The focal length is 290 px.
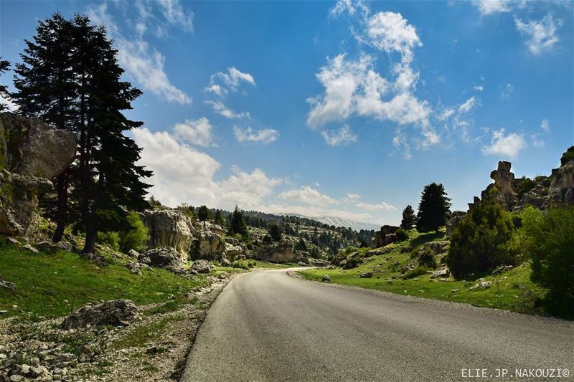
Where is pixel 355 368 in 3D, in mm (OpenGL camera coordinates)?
(1879, -4859, -7930)

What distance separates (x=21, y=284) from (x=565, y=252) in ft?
101

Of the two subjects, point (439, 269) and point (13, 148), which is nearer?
point (13, 148)

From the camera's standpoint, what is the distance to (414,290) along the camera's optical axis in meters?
27.7

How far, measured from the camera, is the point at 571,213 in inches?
694

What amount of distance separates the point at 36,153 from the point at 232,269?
178 ft

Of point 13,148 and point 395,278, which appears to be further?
point 395,278

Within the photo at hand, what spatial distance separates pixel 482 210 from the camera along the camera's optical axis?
38188 mm

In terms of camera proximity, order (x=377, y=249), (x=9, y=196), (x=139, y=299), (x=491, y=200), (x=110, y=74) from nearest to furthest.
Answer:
1. (x=139, y=299)
2. (x=9, y=196)
3. (x=110, y=74)
4. (x=491, y=200)
5. (x=377, y=249)

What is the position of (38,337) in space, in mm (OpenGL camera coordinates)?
(-9234, -5436, -10742)

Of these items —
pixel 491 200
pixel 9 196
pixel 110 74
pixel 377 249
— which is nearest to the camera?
pixel 9 196

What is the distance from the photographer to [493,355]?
866 centimetres

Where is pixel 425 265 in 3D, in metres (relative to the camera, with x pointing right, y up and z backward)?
(22.22, -12.01, -46.53)

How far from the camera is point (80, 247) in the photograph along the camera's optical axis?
3338 cm

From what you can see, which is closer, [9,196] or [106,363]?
[106,363]

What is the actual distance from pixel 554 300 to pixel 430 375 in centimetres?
1414

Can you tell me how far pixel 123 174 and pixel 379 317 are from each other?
31.0m

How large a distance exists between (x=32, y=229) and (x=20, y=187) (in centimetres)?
400

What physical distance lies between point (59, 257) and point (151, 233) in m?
55.9

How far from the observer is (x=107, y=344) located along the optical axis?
34.6 feet

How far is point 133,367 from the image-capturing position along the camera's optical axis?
28.2 ft

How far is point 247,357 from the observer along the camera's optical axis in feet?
29.5

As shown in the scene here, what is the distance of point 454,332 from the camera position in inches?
449
